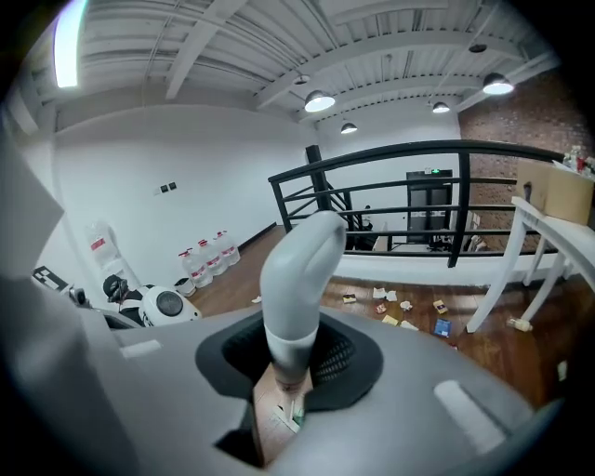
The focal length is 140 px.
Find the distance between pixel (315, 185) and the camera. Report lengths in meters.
1.913 m from the camera.

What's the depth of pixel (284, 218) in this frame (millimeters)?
1364 mm.

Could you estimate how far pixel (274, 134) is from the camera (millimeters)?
Roughly 3062 mm from the viewpoint.

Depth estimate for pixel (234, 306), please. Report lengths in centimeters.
It's about 121.6 cm away.

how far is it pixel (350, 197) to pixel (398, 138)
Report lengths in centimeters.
Just about 347.2 cm.

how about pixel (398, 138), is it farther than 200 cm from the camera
yes

